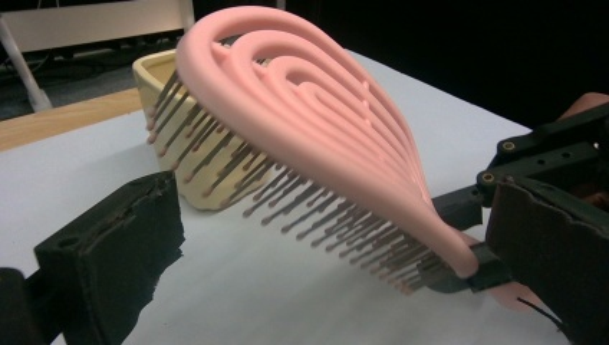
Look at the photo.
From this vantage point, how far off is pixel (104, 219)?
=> about 6.3 cm
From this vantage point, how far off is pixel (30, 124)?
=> about 36.6 cm
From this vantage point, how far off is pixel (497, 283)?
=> about 13.4 cm
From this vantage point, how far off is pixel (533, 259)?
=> about 7.5 cm
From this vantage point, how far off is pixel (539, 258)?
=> about 7.3 cm
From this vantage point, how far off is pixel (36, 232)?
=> about 23.7 cm
